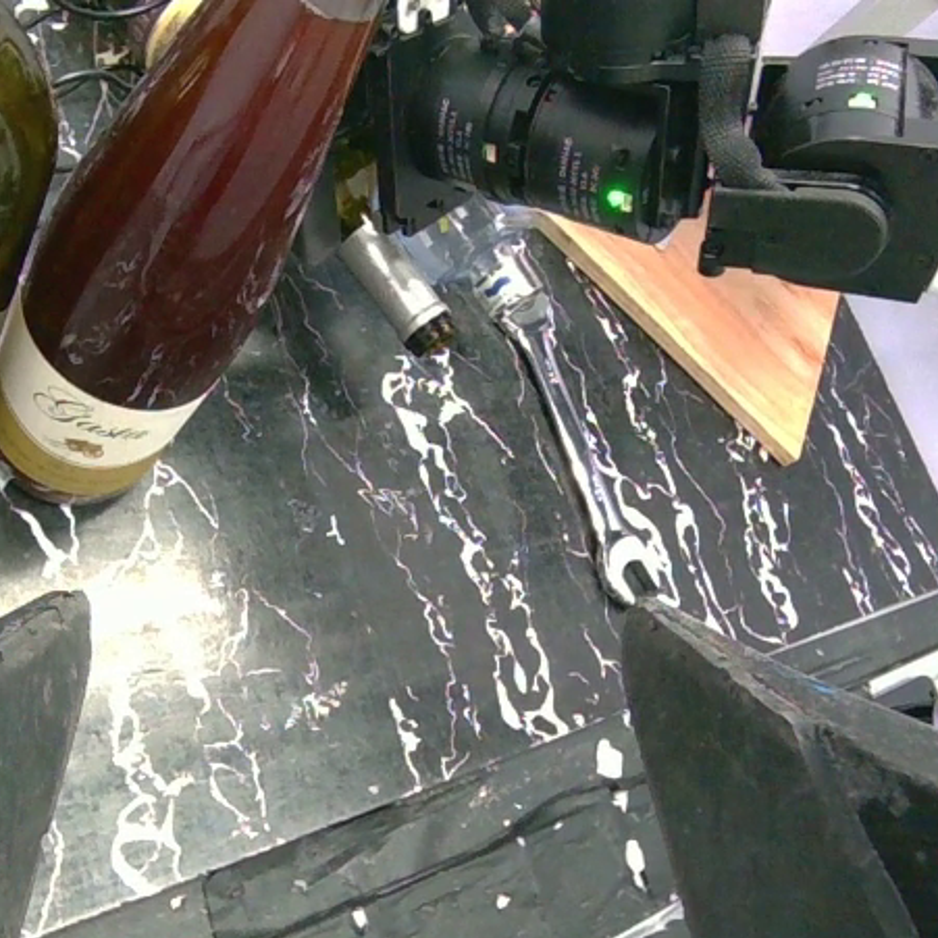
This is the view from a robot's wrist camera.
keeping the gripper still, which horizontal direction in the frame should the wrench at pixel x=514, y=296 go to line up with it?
left
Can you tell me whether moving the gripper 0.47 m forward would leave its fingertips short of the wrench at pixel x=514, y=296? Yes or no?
No.
